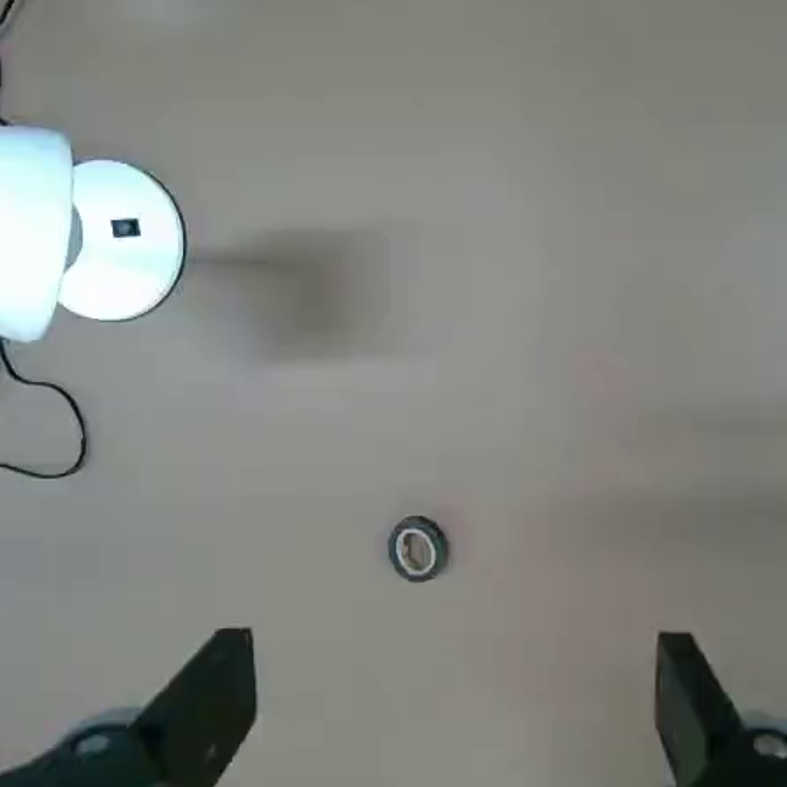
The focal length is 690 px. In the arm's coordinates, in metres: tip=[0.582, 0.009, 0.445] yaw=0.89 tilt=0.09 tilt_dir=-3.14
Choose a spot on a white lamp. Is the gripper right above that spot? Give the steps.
White lamp: at (18, 233)
Spot straight below the gripper: (523, 447)
Gap right in the image ≈ -0.232 m
Gap up in the image ≈ 0.131 m
Image right, in the arm's axes = (cos(yaw), sin(yaw)) = (cos(0.89), sin(0.89)) = (0.629, 0.777)
Image up, in the arm's axes = (-sin(yaw), cos(yaw)) = (-0.777, 0.629)
Move = gap right × image right + gap up × image up = -0.232 × (0.629, 0.777) + 0.131 × (-0.777, 0.629) = (-0.248, -0.098) m
New position = tip + move = (0.582, 0.009) + (-0.248, -0.098) = (0.334, -0.089) m
Length of the move = √((-0.248)² + (-0.098)²) = 0.267 m
Lined up (within 0.02 m)? 0.267 ≥ 0.02, so no
